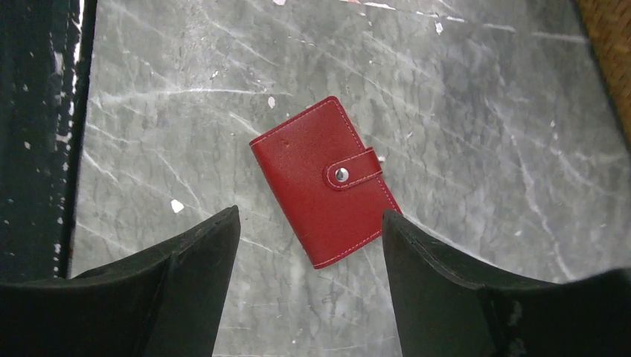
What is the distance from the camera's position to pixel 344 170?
0.740ft

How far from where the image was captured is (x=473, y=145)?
0.846 feet

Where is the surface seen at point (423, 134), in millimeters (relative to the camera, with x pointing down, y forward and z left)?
(-33, 255, -81)

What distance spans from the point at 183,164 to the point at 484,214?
242 mm

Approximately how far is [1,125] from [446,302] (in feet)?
1.024

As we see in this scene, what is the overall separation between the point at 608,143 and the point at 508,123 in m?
0.089

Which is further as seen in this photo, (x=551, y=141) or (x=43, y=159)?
(x=551, y=141)

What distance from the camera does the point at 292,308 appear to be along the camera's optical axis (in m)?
0.256

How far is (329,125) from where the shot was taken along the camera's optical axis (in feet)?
0.743

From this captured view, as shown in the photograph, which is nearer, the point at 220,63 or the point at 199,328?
the point at 199,328

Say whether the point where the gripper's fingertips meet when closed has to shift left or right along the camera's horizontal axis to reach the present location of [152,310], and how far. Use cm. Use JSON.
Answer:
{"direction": "left", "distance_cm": 3.4}

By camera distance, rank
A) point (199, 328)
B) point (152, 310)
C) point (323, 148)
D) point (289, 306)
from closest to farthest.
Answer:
point (152, 310)
point (199, 328)
point (323, 148)
point (289, 306)

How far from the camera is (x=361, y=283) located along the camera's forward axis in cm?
25.8

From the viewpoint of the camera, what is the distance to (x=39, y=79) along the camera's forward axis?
0.232 m

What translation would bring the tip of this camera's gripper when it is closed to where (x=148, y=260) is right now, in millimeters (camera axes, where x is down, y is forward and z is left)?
(4, -63, 41)

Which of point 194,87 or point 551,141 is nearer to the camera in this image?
point 194,87

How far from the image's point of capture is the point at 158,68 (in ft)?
0.781

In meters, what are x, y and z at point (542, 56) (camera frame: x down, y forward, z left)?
(-0.097, 0.257, -0.178)

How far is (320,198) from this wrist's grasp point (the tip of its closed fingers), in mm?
79

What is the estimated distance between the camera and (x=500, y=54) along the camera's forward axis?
255 millimetres

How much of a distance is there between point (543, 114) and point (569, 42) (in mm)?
61

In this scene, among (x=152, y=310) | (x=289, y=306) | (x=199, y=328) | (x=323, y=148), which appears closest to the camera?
(x=152, y=310)

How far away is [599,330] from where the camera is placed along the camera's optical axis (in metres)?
0.037

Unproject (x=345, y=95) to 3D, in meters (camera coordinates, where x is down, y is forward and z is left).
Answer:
(-0.063, 0.249, -0.019)

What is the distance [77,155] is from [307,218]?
178mm

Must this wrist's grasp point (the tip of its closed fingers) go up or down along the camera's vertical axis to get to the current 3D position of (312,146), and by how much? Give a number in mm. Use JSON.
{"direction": "up", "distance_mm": 40}

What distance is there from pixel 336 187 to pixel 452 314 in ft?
0.521
